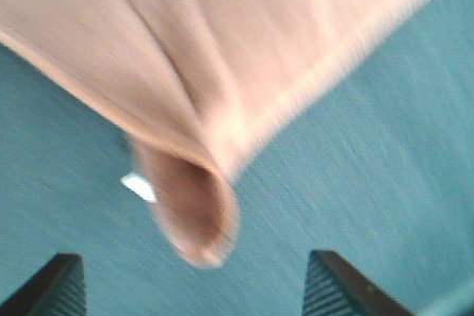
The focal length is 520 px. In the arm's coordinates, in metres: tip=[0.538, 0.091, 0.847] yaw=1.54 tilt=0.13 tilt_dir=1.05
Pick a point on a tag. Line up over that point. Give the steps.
Tag: pixel (137, 185)
Spot straight below the gripper: (162, 135)
Gap right in the picture ~ -0.010 m
Gap up in the picture ~ -0.033 m
Picture right, in the arm's axes = (cos(yaw), sin(yaw)) = (cos(1.54), sin(1.54)) = (0.031, 1.000)
Picture up, in the arm's axes = (-sin(yaw), cos(yaw)) = (-1.000, 0.031)
Move = gap right * picture right + gap up * picture up = -0.010 * (0.031, 1.000) + (-0.033) * (-1.000, 0.031) = (0.033, -0.011) m
Goal = tip + move = (0.538, 0.091) + (0.033, -0.011) = (0.571, 0.080) m
Length of the move = sqrt(0.033**2 + (-0.011)**2) = 0.035 m
Lined up to begin with (within 0.02 m)? 0.035 >= 0.02, so no
